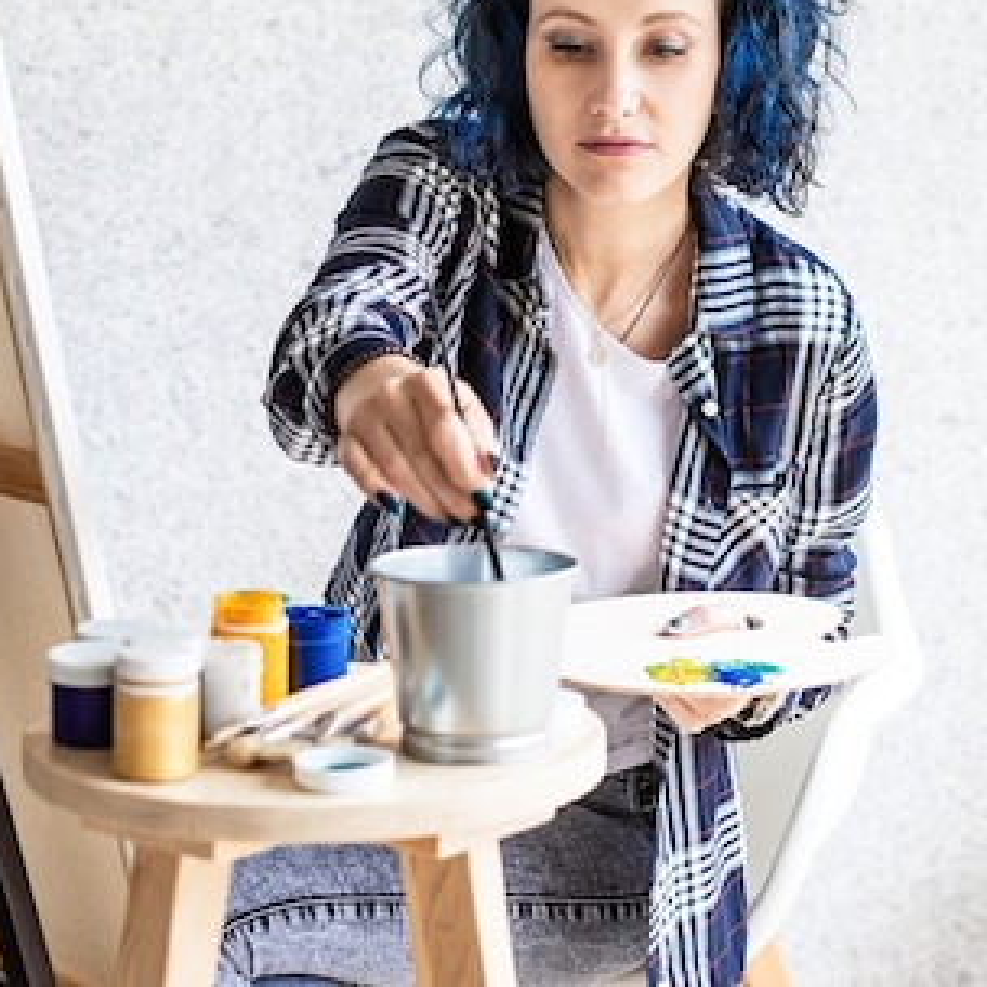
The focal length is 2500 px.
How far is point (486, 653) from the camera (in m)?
1.329
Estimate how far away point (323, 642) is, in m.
1.484
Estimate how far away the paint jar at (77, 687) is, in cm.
136.7
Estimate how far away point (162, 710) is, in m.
1.317
